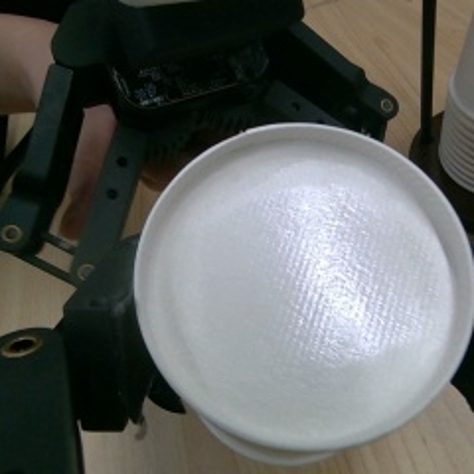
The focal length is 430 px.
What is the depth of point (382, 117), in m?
0.155
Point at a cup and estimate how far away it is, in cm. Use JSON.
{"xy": [305, 305], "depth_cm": 7.3}
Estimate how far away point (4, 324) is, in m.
0.277
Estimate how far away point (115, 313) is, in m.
0.068
